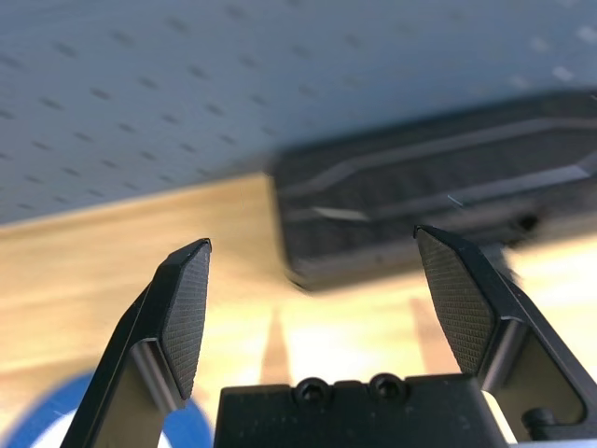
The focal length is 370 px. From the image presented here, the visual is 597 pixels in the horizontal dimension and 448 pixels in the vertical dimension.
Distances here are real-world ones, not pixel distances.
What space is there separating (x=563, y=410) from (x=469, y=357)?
26 mm

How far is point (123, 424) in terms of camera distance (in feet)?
0.224

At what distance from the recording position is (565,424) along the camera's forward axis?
0.212ft

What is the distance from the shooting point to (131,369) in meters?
0.072

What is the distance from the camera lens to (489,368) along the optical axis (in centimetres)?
8.6

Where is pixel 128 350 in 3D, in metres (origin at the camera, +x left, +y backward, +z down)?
(0.033, -0.073, 0.026)

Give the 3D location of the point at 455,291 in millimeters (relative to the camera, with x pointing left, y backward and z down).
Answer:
(-45, -102, 19)

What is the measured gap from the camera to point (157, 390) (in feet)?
0.263

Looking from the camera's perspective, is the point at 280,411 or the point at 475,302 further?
the point at 475,302

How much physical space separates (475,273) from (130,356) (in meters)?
0.084

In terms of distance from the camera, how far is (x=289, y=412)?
0.062 m

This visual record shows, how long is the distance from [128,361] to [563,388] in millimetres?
83

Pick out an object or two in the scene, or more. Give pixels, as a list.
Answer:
- black case (373, 206)

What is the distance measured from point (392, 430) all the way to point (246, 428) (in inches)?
0.92

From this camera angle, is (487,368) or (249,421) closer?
(249,421)

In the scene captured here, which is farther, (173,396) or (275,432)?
(173,396)

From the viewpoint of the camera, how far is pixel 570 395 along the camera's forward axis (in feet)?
0.218

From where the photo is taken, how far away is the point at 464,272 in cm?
9.8
